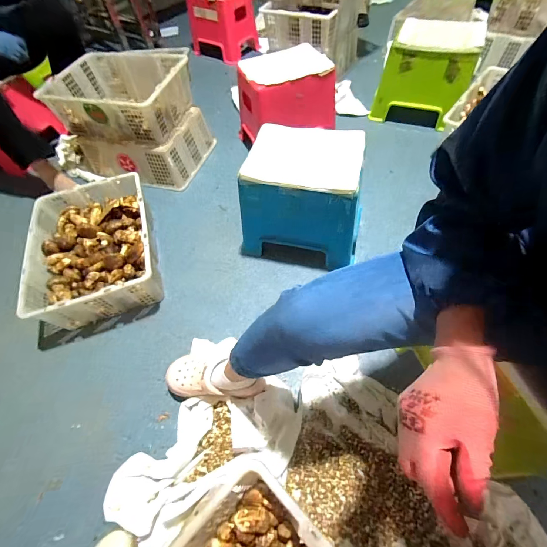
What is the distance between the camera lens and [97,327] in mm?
868

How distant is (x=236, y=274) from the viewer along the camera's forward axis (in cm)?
93.6

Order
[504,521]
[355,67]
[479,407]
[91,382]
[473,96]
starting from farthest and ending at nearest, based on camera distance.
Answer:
[355,67], [473,96], [91,382], [504,521], [479,407]

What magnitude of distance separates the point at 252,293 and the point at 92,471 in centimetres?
58.3

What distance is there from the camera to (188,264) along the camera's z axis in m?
0.973

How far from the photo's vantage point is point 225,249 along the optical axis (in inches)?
39.00

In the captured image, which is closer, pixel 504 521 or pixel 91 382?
pixel 504 521

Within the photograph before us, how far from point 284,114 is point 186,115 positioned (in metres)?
0.392

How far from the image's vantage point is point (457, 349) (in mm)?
276

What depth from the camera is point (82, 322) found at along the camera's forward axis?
86.4 centimetres

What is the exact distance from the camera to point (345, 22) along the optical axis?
1.286 metres

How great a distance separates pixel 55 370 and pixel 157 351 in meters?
0.287

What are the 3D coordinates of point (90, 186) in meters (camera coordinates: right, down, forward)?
(-0.611, -0.291, 0.967)

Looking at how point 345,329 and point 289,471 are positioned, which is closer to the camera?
point 345,329

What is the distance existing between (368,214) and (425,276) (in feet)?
2.330

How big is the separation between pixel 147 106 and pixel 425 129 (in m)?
1.106

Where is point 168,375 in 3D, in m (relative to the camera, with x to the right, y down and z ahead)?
(-0.258, 0.251, 0.715)

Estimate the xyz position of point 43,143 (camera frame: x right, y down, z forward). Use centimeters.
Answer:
(-85.0, -48.1, 107.2)

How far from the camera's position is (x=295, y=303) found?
35.7 centimetres

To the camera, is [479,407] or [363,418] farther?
[363,418]

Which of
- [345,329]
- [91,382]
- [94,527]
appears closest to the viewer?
[345,329]

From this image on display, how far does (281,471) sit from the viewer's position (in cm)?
61.6

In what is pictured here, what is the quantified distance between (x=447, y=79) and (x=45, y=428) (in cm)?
171.7
